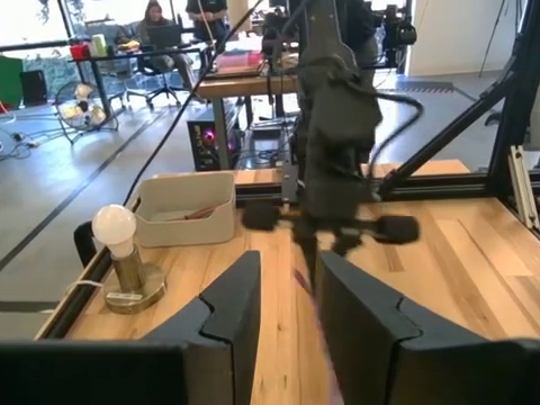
- Let me know whether the point at [379, 344] is farther from the camera than 4in. (yes/no)
- no
- am i right that the point at [36, 167] is further from camera than the point at [195, 136]
(yes/no)
- yes
- What depth does the camera see the point at [340, 342] at?
- 3.3in
- How far is the point at [354, 327] from me, looking through this camera?
- 2.9in
- Quick one: the point at [341, 353] or the point at [456, 92], which is farther out from the camera?
- the point at [456, 92]
